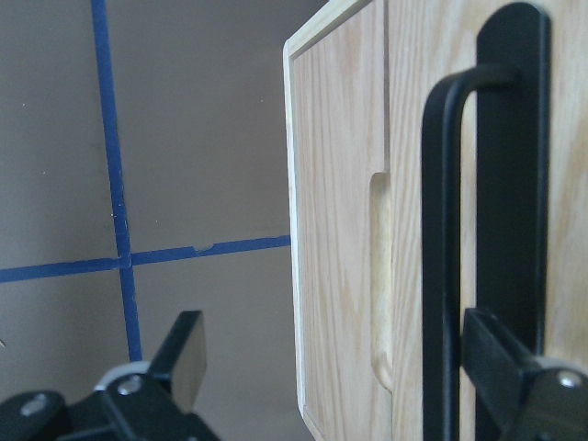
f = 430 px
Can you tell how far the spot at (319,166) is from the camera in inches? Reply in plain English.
Depth: 12.1in.

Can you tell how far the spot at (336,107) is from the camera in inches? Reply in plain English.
Depth: 10.7in.

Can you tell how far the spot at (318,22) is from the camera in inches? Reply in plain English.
Depth: 11.3in.

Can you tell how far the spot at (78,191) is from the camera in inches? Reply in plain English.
Depth: 12.5in.

